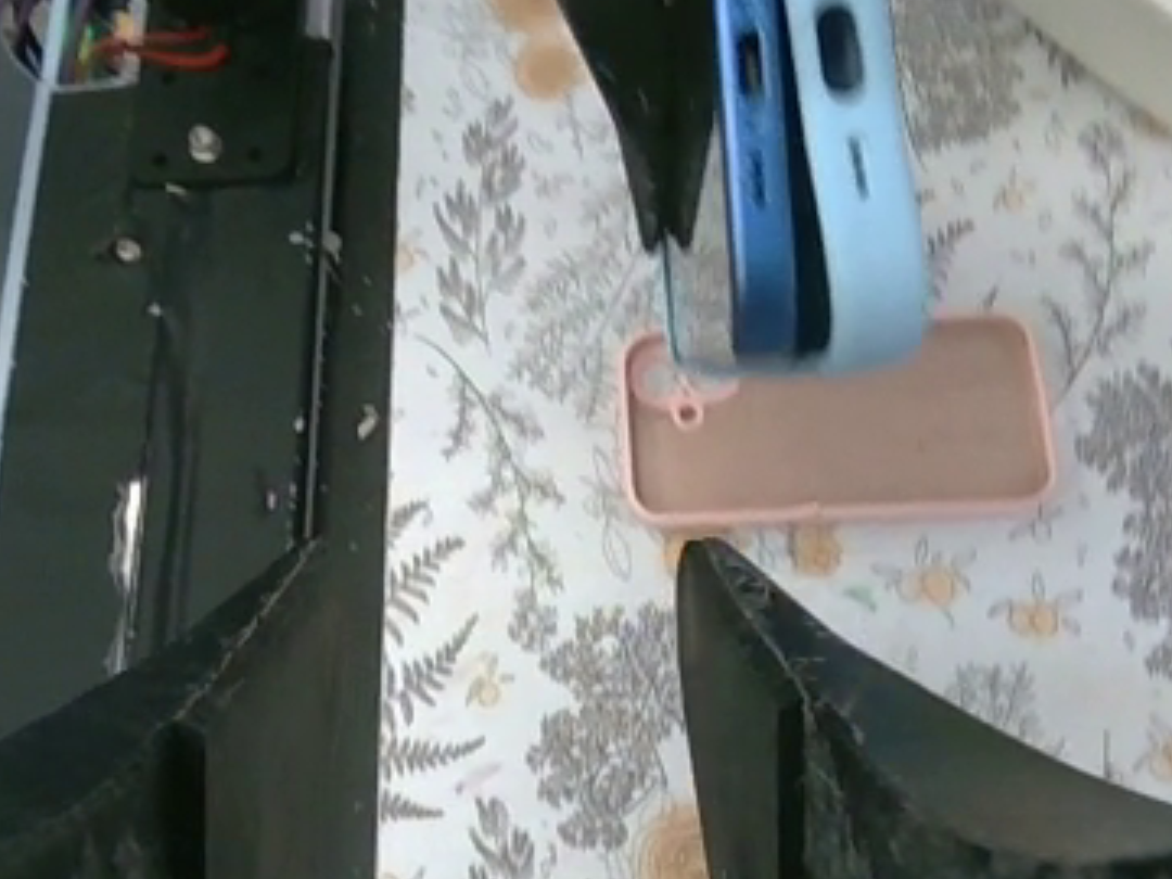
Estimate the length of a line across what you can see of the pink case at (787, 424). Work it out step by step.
Physical size ≈ 15.3 cm
Opposite edges: (624, 433), (1049, 411)
Apparent size = √((1049 − 624)² + (433 − 411)²) = 426 px
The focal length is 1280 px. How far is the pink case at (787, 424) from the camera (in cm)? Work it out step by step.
Depth = focal length × physical size ÷ apparent size = 1280 × 15.3 ÷ 426 = 46.0 cm
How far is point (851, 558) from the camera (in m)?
0.45
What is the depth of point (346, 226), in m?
0.52
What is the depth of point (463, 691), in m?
0.45
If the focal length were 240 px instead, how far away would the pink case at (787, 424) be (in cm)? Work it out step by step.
Depth = focal length × physical size ÷ apparent size = 240 × 15.3 ÷ 426 = 8.6 cm
